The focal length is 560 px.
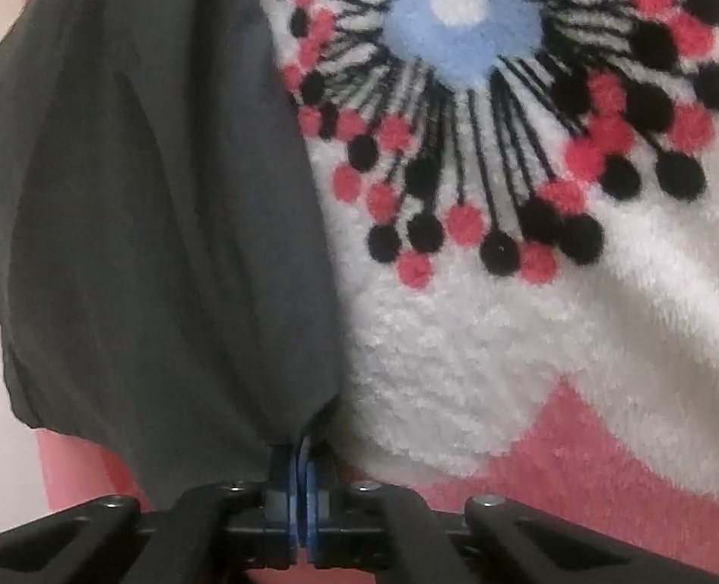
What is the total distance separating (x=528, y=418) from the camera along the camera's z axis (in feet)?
0.399

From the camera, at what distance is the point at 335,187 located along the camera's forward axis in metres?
0.152

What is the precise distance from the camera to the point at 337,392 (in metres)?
0.140

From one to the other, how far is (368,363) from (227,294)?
41 millimetres

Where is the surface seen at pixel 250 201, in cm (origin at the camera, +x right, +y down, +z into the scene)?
(-2.8, -2.4, 14.6)

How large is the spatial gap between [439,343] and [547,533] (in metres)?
0.064

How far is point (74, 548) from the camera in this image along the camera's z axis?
67 millimetres

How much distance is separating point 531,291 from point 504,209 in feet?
0.062

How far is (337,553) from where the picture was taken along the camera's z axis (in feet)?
0.287

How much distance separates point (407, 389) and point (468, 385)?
1.9cm

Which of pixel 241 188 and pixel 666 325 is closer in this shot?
pixel 666 325

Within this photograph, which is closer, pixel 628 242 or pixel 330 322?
pixel 628 242

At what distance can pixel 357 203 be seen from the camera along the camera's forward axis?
0.150 meters

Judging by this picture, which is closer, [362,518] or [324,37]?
[362,518]

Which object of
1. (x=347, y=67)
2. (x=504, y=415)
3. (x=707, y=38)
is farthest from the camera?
(x=347, y=67)

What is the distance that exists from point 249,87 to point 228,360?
81mm

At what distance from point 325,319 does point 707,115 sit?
3.93 inches

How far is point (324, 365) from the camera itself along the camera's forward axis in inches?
5.49

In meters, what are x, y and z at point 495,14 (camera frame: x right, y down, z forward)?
(0.032, -0.063, 0.115)

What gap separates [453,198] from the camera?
0.130m

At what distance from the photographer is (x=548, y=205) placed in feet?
0.373

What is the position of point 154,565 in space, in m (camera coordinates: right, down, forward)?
(-0.026, 0.036, 0.064)

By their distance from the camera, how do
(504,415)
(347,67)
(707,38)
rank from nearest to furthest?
1. (707,38)
2. (504,415)
3. (347,67)
